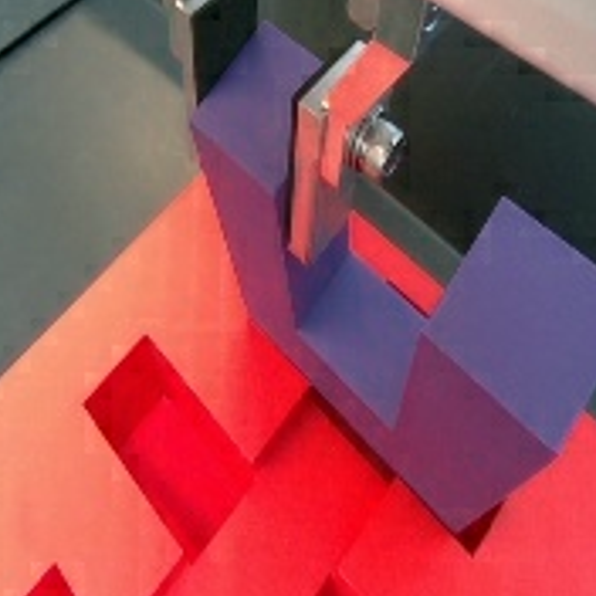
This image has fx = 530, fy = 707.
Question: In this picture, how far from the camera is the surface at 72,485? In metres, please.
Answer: Maybe 0.189 metres.

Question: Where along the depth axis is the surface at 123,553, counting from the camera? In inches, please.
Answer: Estimated at 7.1 inches.

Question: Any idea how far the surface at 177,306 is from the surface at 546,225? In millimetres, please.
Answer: My estimate is 182 millimetres.

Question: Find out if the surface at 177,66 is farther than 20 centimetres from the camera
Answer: Yes.

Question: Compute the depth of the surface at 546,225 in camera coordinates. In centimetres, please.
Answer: 27.3 centimetres from the camera.

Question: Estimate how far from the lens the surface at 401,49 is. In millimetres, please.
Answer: Its depth is about 110 millimetres.

